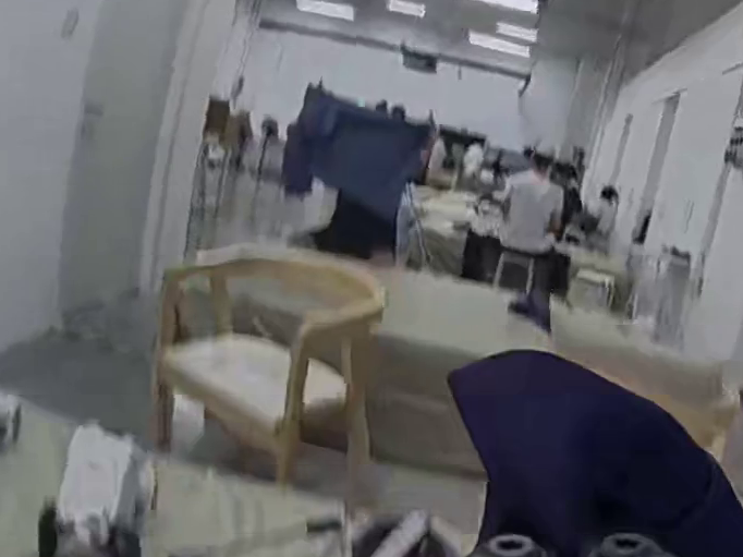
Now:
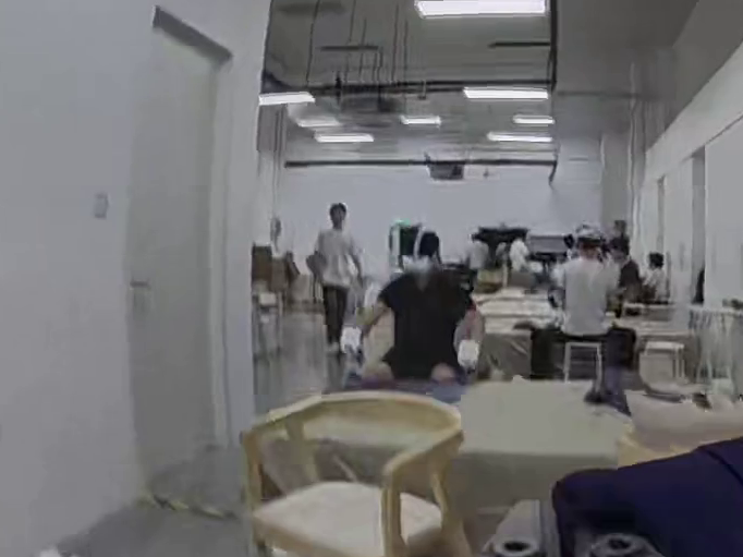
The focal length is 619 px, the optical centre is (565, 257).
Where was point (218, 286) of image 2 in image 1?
[170, 129]
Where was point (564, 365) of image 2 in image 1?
[495, 274]
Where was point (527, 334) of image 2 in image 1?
[464, 237]
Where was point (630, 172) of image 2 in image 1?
[601, 103]
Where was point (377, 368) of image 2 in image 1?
[311, 241]
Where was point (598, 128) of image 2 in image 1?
[580, 52]
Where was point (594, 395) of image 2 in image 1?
[517, 305]
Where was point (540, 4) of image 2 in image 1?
out of view
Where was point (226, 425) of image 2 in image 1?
[151, 270]
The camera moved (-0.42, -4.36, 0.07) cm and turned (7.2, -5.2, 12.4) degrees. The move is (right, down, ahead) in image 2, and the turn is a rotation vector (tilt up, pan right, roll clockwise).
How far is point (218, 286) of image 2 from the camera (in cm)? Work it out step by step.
In image 1: (170, 129)
Lens distortion: too large to triangulate
Depth by eye: about 320.0 cm
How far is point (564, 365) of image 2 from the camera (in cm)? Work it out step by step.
In image 1: (495, 274)
Lens distortion: small
With the camera's turn undone = (495, 274) rotated by (-7.2, 5.2, -12.4) degrees = (564, 360)
Parallax in y = 360 - 365 = -5 px, too small to triangulate
Depth by eye: about 506.2 cm
